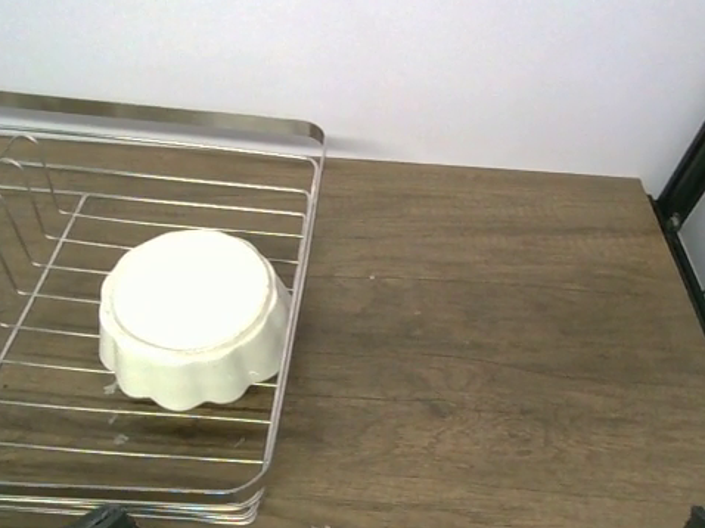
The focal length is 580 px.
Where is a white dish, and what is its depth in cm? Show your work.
Location: (192, 303)
Edges: (99, 320), (286, 320)
Span in pixels = 286 − 99 = 187 px
Physical span ≈ 12.2 cm
Depth = focal length × physical span / span in pixels = 580 × 12.2 / 187 = 37.8 cm
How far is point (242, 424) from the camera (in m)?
0.418
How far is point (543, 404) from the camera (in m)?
0.455
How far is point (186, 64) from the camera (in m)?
0.524
